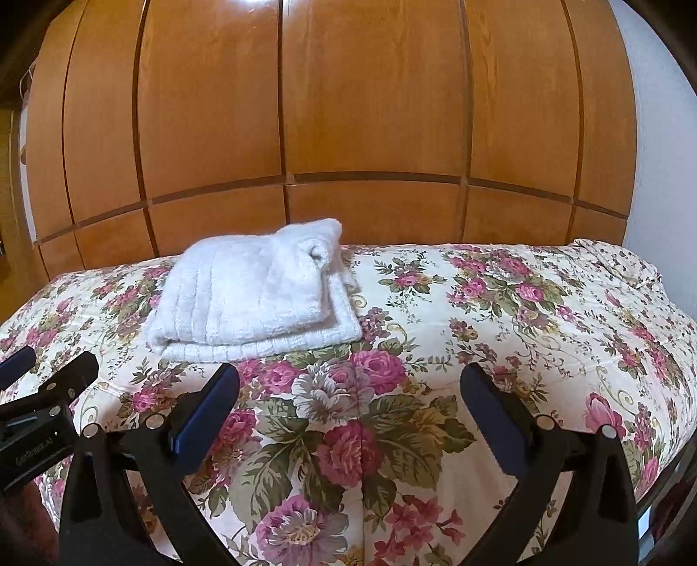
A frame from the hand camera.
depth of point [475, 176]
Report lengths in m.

0.566 m

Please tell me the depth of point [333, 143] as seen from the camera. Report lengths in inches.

20.6 in

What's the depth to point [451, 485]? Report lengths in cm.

14.9 cm

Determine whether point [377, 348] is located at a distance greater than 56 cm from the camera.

no

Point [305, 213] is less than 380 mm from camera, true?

no

